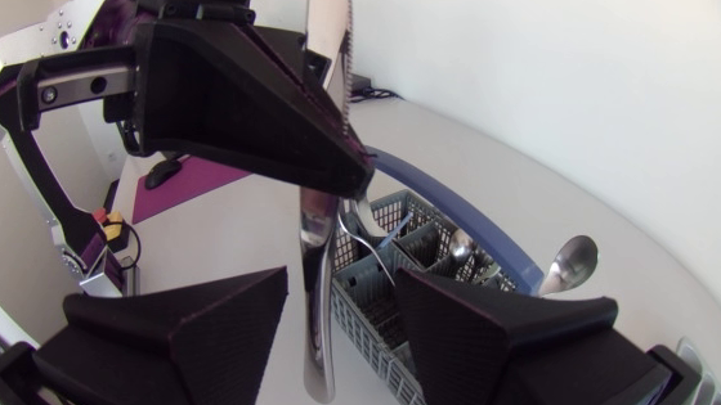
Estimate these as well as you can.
Input: Which is at less depth: the surface at 135,67 or the surface at 300,28?
a. the surface at 135,67 b. the surface at 300,28
Output: a
Input: Between the surface at 259,212 and the surface at 545,242, what's closest to the camera?
a. the surface at 545,242 b. the surface at 259,212
Output: a
Input: How far is the surface at 135,67 to the surface at 545,242?
a. 17.5 cm b. 31.0 cm c. 55.0 cm d. 97.6 cm
Output: c
Input: Is the surface at 303,127 farther from the camera than the surface at 545,54, or is it the other way around?
a. the surface at 545,54 b. the surface at 303,127
Output: a
Input: Say the depth of the surface at 166,124.
a. 8.4 cm b. 17.3 cm c. 4.1 cm
Output: a
